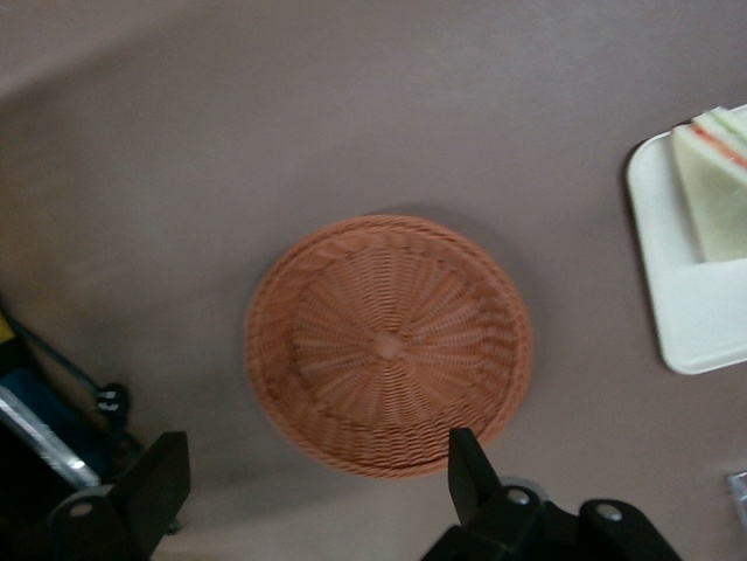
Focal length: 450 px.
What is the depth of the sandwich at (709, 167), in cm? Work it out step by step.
Actual span ≈ 14.8 cm
Edges: (709, 111), (709, 261)
Span in the image = 261 - 111 = 150 px
Depth = focal length * actual span / span in the image = 450 * 14.8 / 150 = 44.4 cm
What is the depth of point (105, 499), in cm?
10.9
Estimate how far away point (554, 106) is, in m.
0.44
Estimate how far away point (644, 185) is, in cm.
44.9
